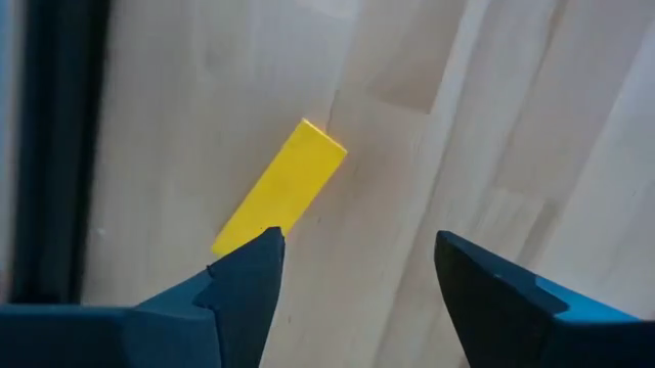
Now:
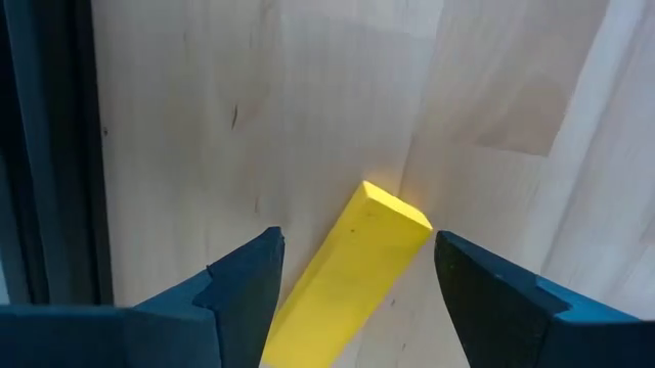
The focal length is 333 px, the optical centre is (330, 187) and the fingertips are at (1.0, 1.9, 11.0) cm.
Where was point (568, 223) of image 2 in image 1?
[445, 166]
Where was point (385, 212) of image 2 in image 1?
[318, 136]
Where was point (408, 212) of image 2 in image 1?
[332, 140]
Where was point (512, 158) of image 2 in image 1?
[405, 113]
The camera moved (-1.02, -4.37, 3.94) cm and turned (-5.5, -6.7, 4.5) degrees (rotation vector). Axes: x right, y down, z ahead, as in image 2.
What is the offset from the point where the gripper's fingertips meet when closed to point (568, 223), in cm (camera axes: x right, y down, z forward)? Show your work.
Match in image 1: (445, 166)
Lens distortion: small
With the camera's turn undone = (445, 166) rotated by (5.5, 6.7, -4.5) degrees = (489, 121)
Parallax in y = 121 - 223 = -102 px
Pixels from centre = 121 - 187 = -66 px
Depth = (focal length × move down - pixels from centre × move ahead) / parallax = (333 × (-4.37) - (-66) × 3.94) / (-102) = (-1455.21 - (-260.04)) / (-102) = -1195.17 / (-102) = 11.7 cm
Right of the camera ≈ 8.5 cm
Down from the camera ≈ 1.3 cm
Offset = (right, down, depth) - fingertips = (8.5, 1.3, 11.7) - (1.0, 1.9, 11.0) = (7.5, -0.6, 0.7) cm
If I closed now, would that point be between the fingertips? no
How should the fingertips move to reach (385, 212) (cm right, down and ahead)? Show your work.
Match in image 1: (318, 136)
Lens distortion: small
With the camera's turn undone = (318, 136) rotated by (5.5, 6.7, -4.5) degrees = (352, 102)
Parallax in y = 102 - 212 = -110 px
Pixels from centre = 102 - 187 = -85 px
Depth = (focal length × move down - pixels from centre × move ahead) / parallax = (333 × (-4.37) - (-85) × 3.94) / (-110) = (-1455.21 - (-334.9)) / (-110) = -1120.31 / (-110) = 10.2 cm
Right of the camera = (x - centre x) × depth / focal length = (385 - 330) × 10.2 / 333 = 1.7 cm
Down from the camera = (y - centre y) × depth / focal length = (212 - 187) × 10.2 / 333 = 0.8 cm
Offset = (right, down, depth) - fingertips = (1.7, 0.8, 10.2) - (1.0, 1.9, 11.0) = (0.7, -1.1, -0.8) cm
If I closed now, would that point be between the fingertips? maybe
